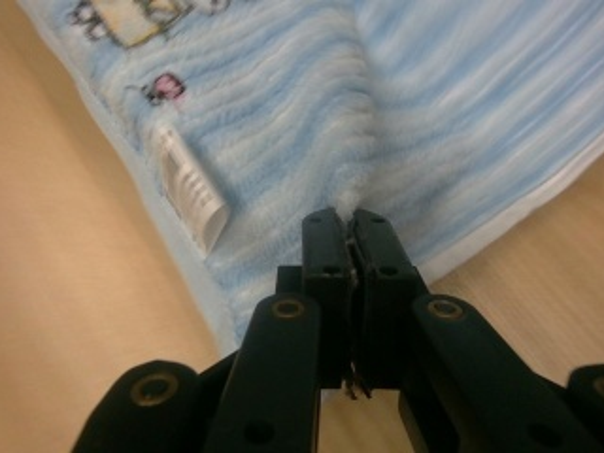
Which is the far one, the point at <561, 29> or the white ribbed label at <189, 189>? The point at <561, 29>
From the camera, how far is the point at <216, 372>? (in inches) Approx. 2.6 in
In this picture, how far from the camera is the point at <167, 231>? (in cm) Approx. 15.7 cm
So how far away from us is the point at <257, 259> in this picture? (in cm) Approx. 14.2 cm
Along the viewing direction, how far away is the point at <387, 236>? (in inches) Approx. 3.8 in
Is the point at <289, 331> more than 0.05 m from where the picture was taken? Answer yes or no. Yes
